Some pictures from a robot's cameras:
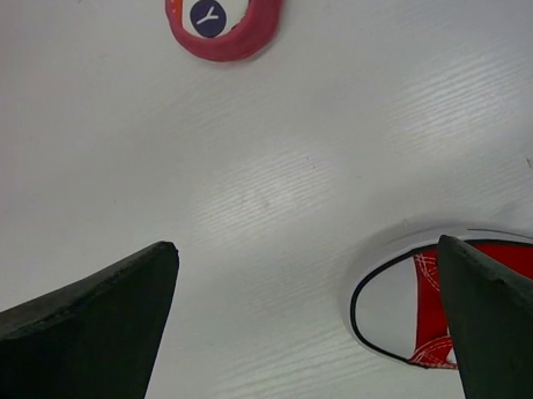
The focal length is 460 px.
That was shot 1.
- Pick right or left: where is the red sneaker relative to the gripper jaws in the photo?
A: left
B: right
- B: right
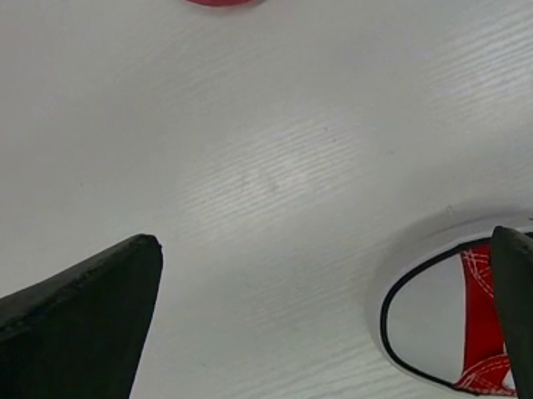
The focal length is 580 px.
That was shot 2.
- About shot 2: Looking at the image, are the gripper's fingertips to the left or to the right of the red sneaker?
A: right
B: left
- B: left
